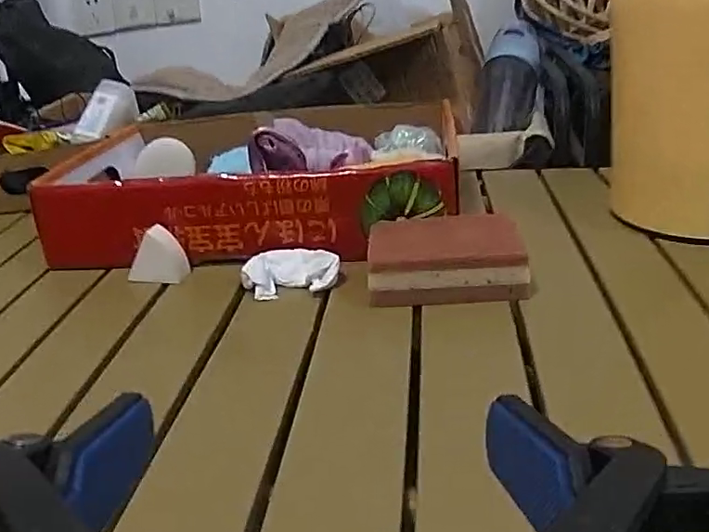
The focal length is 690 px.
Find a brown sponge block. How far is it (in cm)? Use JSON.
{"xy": [447, 262], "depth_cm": 40.2}
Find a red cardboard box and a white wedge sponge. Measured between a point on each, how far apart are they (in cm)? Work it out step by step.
Red cardboard box: at (226, 227), depth ≈ 48.8 cm
White wedge sponge: at (157, 266), depth ≈ 48.0 cm
Offset in the image plane ≈ 5.6 cm
Depth offset = 48.8 − 48.0 = 0.8 cm
Straight-line distance = √(offset in the image plane² + depth offset²) = √(5.6² + 0.8²) = 5.7 cm
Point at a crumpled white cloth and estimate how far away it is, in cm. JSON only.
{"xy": [290, 271], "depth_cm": 46.3}
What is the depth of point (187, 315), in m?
0.433
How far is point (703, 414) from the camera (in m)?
0.276
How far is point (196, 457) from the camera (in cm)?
29.6
